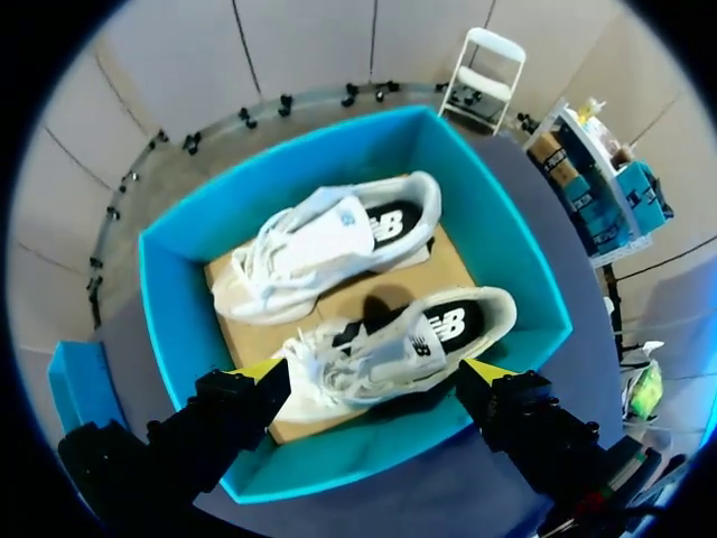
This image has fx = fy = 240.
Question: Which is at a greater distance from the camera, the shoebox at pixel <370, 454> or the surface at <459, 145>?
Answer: Farther: the surface at <459, 145>

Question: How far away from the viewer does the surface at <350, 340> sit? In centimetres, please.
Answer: 21.8 centimetres or so.

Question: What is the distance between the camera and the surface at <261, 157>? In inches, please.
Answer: Looks like 7.5 inches.

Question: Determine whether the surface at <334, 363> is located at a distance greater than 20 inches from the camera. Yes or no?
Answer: No

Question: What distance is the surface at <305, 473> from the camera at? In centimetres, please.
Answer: About 15.1 centimetres from the camera.

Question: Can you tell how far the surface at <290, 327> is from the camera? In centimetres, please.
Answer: 28.6 centimetres from the camera.

